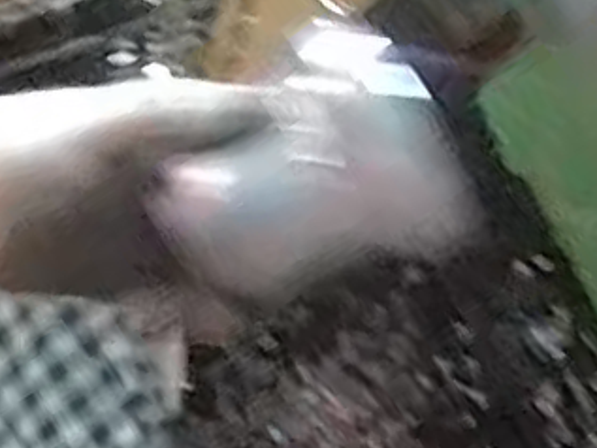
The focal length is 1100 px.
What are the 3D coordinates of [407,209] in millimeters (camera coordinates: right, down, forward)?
(34, -5, 367)

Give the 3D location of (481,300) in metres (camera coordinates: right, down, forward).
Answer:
(0.182, 0.077, 1.183)

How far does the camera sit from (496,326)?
1175mm

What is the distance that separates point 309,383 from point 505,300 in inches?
8.83

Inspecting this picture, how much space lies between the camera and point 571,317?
115.9 centimetres

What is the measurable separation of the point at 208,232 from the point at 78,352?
0.256 m

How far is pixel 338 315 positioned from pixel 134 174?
2.472ft

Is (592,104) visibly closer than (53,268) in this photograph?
No

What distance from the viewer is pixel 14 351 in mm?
569

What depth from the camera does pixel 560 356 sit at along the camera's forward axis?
115.6 centimetres

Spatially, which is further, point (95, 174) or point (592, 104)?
point (592, 104)

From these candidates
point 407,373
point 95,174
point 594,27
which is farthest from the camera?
point 407,373

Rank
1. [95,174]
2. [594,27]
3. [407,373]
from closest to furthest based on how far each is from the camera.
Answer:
[95,174] → [594,27] → [407,373]

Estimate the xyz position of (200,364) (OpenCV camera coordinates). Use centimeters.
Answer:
(-9.9, 14.1, 111.0)

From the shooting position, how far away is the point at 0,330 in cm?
56.2

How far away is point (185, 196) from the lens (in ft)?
1.220

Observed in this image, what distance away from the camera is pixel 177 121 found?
1.193 ft

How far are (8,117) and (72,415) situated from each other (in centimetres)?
26.2

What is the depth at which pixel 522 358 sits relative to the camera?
3.809ft

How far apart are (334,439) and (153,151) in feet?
2.504

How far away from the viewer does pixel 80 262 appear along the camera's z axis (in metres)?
0.391

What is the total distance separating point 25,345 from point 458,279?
2.227 ft

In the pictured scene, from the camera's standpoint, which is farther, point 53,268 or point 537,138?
point 537,138
